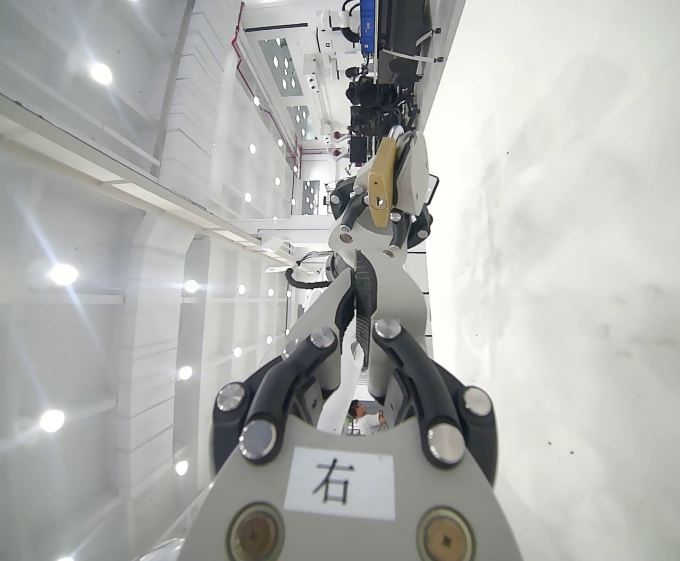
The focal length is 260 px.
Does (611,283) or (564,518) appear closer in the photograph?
(611,283)

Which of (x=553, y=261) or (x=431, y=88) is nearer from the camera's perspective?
(x=553, y=261)

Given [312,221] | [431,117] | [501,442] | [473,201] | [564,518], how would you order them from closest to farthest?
1. [564,518]
2. [501,442]
3. [473,201]
4. [431,117]
5. [312,221]

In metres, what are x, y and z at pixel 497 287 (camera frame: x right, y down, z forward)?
(0.172, 0.020, 0.275)

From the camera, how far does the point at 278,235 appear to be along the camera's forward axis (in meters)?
5.511

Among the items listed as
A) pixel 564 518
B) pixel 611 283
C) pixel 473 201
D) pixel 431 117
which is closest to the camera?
pixel 611 283

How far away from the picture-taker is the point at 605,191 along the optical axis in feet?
0.455

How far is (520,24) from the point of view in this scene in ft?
0.655

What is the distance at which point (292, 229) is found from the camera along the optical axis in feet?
17.986

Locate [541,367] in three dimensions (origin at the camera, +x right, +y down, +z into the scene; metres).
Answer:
(0.167, 0.083, 0.204)

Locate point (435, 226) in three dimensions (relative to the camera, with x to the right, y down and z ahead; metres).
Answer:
(0.188, -0.085, 0.505)

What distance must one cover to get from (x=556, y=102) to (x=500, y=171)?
0.089m

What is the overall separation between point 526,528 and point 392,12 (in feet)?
11.098

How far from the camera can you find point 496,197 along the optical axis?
0.268 metres

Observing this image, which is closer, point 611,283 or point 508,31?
point 611,283

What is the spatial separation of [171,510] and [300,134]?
26.382ft

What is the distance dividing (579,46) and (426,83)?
13.184 feet

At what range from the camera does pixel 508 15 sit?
21.6cm

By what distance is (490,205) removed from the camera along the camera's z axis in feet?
0.934

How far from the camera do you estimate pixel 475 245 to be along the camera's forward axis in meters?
0.327

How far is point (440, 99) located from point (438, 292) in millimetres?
355

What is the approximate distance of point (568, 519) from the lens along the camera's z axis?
0.531 feet

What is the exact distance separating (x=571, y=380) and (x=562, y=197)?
130mm
